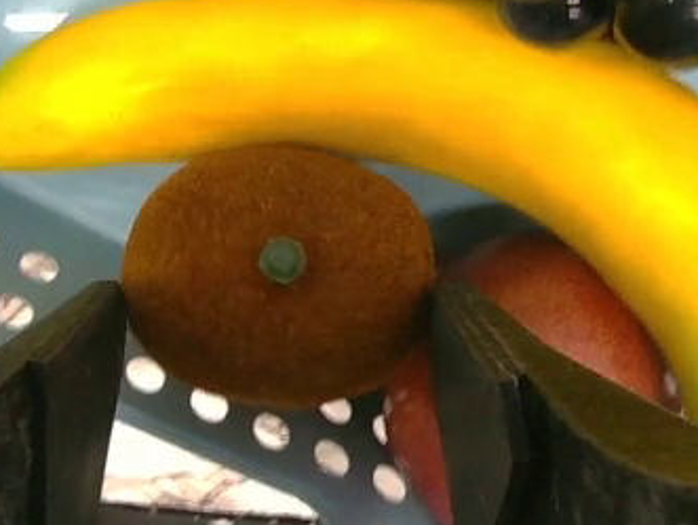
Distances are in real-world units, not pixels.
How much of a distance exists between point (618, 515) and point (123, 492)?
0.200 meters

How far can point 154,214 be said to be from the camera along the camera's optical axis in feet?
0.447

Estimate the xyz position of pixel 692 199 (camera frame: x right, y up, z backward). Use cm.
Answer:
(5.5, 1.0, -13.5)

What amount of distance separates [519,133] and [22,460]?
8.8cm

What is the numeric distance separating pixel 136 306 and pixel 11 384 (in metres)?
0.043

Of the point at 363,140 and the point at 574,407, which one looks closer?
the point at 574,407

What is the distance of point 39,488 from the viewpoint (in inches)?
3.99

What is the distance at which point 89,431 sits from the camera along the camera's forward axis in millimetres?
125

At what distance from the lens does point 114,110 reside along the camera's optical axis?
143mm

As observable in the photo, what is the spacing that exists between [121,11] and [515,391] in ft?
0.325

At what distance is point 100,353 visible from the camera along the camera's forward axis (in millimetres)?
130

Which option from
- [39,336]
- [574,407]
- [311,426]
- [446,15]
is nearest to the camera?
[574,407]

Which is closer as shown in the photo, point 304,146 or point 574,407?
point 574,407

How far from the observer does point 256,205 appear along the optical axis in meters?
0.135

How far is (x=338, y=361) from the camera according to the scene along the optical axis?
0.441ft

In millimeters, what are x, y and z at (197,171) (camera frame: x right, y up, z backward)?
(-26, 15, -138)

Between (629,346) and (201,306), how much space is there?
0.078 meters

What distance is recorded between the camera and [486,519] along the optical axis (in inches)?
4.38

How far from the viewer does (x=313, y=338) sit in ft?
0.436

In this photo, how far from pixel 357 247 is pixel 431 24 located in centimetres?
3.8

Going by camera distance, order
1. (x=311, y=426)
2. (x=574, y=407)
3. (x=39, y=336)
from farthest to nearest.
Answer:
(x=311, y=426)
(x=39, y=336)
(x=574, y=407)

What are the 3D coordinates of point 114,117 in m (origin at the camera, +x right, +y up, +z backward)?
(-0.041, 0.026, -0.144)
